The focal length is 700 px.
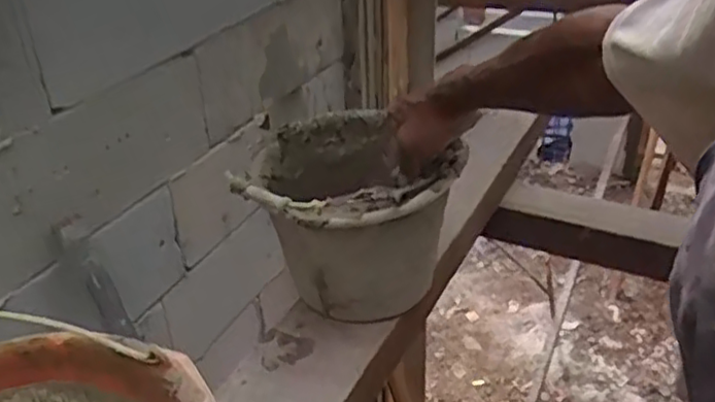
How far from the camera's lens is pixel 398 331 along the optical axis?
90.6 cm

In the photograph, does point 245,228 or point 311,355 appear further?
point 245,228

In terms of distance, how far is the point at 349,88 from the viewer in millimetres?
1926

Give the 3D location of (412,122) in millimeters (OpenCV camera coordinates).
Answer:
(62, -89, 790)

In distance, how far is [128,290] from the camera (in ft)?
3.709

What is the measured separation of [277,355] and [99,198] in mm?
423

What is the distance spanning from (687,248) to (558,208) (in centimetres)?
107.8

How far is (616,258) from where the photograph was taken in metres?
1.171

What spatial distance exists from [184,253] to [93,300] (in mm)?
269

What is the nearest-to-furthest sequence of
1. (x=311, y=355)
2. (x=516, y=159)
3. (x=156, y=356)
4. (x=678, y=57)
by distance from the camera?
(x=678, y=57) < (x=156, y=356) < (x=311, y=355) < (x=516, y=159)

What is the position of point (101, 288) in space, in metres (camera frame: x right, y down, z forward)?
(-0.367, 0.125, 1.002)

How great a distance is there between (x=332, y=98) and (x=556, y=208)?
778 millimetres

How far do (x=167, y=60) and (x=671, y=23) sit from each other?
0.967 meters

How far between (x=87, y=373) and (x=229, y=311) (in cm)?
88.9

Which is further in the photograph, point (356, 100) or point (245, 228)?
point (356, 100)

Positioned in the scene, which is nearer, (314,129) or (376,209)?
(376,209)

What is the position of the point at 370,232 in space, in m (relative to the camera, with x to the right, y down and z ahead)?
(0.015, 0.038, 0.838)

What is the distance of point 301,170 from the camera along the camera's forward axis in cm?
97.1

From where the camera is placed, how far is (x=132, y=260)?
1.120m

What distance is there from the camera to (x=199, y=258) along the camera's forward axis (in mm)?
1293

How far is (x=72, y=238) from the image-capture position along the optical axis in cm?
98.9

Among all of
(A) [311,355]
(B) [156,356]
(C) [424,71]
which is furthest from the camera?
(C) [424,71]

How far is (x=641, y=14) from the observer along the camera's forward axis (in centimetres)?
44.6
